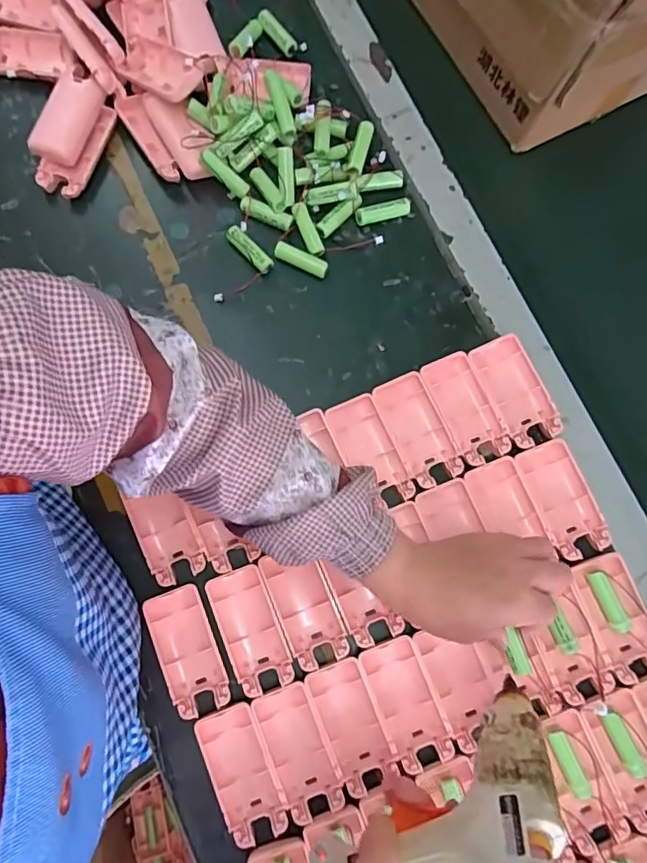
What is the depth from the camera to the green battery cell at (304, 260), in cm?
46.9
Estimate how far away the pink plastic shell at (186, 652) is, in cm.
41.3
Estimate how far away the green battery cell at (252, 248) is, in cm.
46.9
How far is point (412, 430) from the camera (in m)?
0.439
